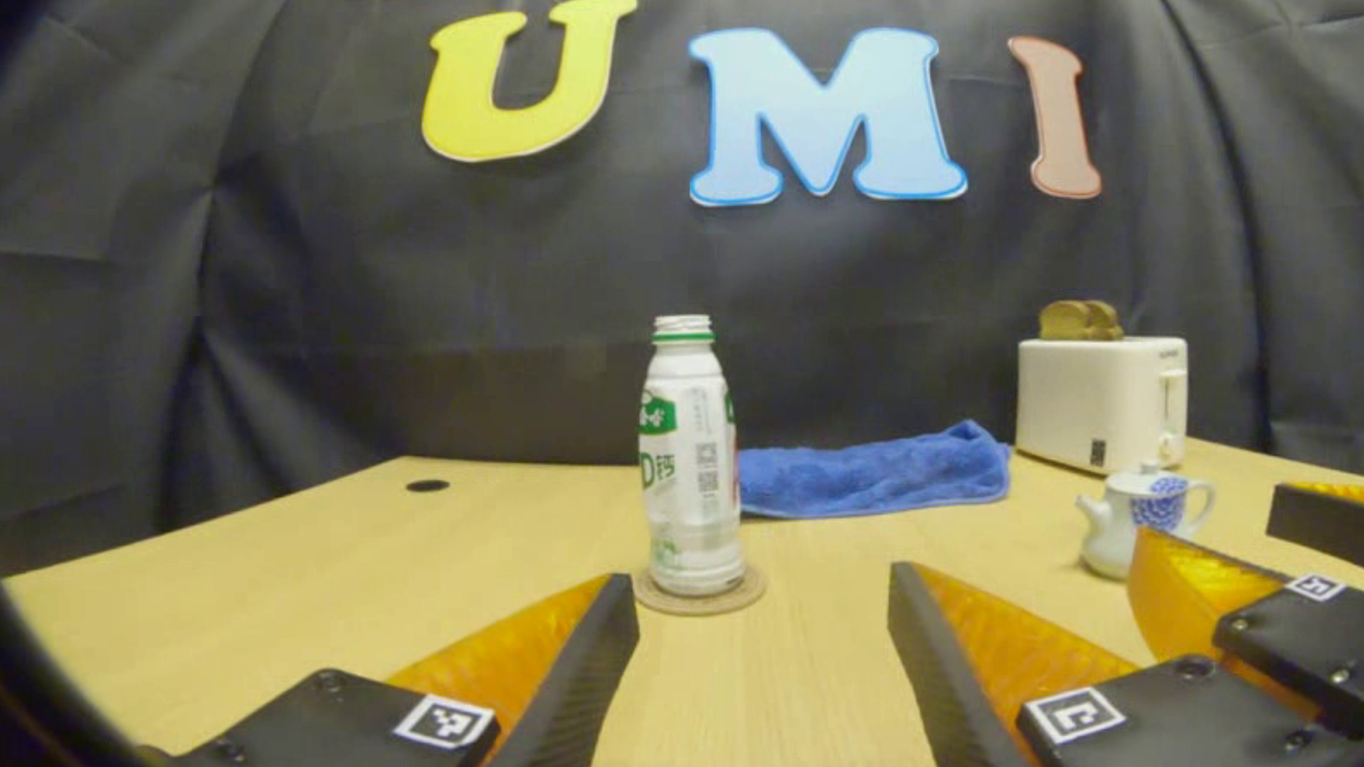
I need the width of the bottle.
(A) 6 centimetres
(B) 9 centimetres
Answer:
(A)
